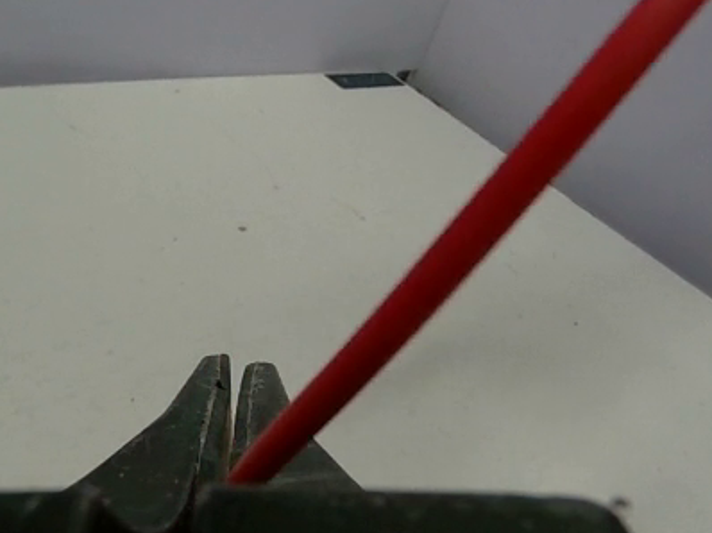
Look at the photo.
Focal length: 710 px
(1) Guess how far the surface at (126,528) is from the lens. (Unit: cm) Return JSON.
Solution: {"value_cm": 4.0}
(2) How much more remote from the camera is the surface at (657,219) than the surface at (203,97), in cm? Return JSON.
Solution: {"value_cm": 12.6}
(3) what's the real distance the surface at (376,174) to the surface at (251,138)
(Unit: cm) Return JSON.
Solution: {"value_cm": 11.8}
